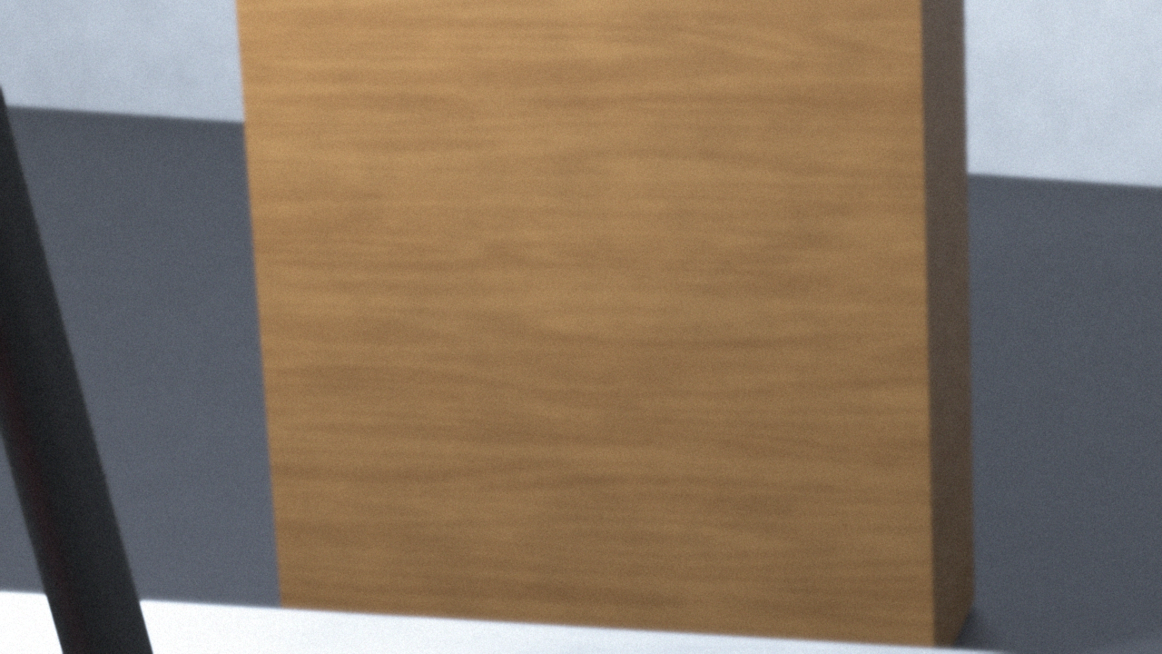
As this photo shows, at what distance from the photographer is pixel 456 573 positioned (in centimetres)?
266.4

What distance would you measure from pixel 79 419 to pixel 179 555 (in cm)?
251.4

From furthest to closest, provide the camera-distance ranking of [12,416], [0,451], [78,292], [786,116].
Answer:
[78,292] > [0,451] > [786,116] > [12,416]

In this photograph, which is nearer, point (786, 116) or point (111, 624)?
point (111, 624)

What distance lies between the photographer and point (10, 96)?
4.75m

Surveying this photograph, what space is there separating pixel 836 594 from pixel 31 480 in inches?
84.73

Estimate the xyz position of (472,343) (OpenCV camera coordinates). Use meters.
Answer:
(-0.082, 0.013, 2.606)

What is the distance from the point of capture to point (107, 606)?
46.1 centimetres

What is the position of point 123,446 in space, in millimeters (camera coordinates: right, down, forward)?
(-430, 112, 3245)

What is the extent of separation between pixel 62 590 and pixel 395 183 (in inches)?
84.00

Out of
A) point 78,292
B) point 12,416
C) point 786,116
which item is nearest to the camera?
point 12,416

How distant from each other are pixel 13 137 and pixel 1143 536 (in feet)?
8.22

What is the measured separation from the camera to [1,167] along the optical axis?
17.14 inches

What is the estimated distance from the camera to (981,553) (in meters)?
2.85

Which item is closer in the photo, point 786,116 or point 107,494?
point 107,494

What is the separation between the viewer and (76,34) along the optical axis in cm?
467.3

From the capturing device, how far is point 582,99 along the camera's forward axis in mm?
2527

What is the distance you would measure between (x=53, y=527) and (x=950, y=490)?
2.19 metres

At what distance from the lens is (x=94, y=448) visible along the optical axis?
455 mm

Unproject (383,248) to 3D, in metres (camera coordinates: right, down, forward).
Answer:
(-0.149, -0.059, 2.605)

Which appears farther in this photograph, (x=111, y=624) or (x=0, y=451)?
(x=0, y=451)

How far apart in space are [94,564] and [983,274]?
10.705 ft

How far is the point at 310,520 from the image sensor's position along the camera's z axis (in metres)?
2.69
